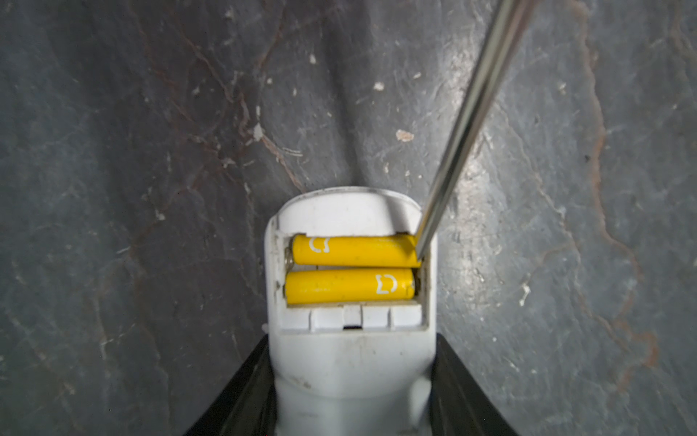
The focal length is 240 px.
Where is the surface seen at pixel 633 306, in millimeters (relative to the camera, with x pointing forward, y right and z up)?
(97, 112, -36)

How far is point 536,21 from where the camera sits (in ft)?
0.29

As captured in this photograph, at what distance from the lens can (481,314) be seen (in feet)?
0.32

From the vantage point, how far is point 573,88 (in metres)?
0.09

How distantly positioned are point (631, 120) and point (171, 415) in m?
0.21

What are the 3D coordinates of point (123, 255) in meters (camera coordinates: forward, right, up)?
(0.094, -0.089, -0.016)

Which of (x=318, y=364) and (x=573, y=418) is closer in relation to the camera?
(x=318, y=364)

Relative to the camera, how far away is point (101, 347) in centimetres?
9.8

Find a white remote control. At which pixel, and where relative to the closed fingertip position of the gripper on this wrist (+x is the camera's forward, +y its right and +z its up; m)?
[350, 362], offset (-0.017, 0.000, 0.006)

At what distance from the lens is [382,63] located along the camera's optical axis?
8.9 cm

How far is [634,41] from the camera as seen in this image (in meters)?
0.09

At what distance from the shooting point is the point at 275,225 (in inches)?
3.13

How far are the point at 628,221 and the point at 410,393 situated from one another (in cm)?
10.3

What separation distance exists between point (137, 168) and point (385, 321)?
10.4 cm

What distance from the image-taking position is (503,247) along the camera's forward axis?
0.10m

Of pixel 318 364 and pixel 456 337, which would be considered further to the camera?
pixel 456 337
